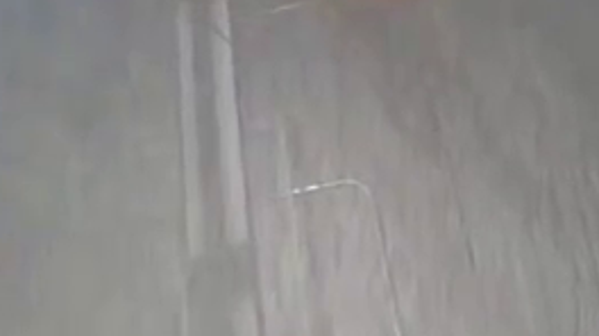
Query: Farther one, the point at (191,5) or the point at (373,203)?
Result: It would be the point at (191,5).
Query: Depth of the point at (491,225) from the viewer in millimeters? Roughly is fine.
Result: 358 mm or so.
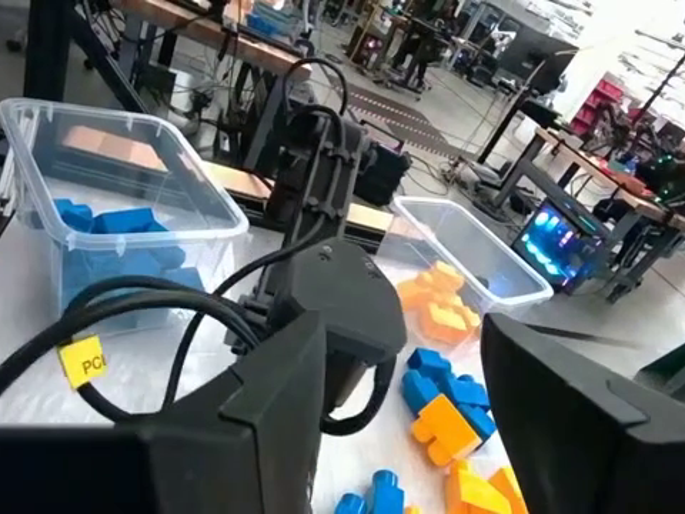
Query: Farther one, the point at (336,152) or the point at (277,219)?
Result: It would be the point at (277,219).
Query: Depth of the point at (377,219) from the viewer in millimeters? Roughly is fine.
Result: 965 mm or so.
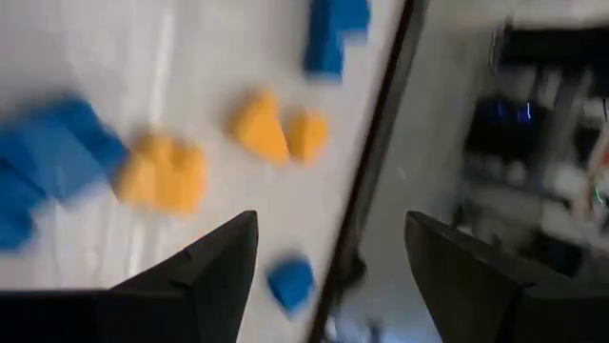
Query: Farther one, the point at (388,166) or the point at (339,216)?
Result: It would be the point at (388,166).
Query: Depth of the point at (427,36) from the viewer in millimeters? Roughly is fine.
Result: 1891 mm or so.
